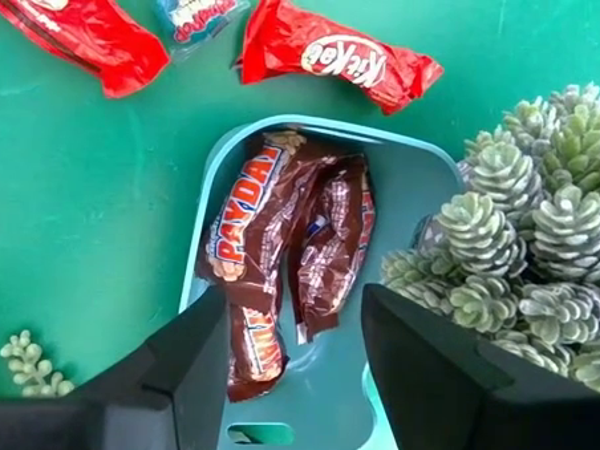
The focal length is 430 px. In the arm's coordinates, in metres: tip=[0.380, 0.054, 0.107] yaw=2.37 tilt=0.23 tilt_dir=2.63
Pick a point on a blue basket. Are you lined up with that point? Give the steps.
Blue basket: pixel (388, 173)
Spot straight below the gripper: (234, 223)
Error right in the picture ≈ 0.075 m
Error up in the picture ≈ 0.019 m
Picture right, in the arm's axes = (cos(yaw), sin(yaw)) = (cos(2.37), sin(2.37)) = (-0.717, 0.697)
Picture up, in the arm's axes = (-sin(yaw), cos(yaw)) = (-0.697, -0.717)
Move = error right · picture right + error up · picture up = 0.075 · (-0.717, 0.697) + 0.019 · (-0.697, -0.717) = (-0.067, 0.039) m
New position = tip + move = (0.380, 0.054) + (-0.067, 0.039) = (0.313, 0.093) m
Distance to move = √((-0.067)² + 0.039²) = 0.078 m
Lined up (within 0.02 m)? 0.078 ≥ 0.02, so no
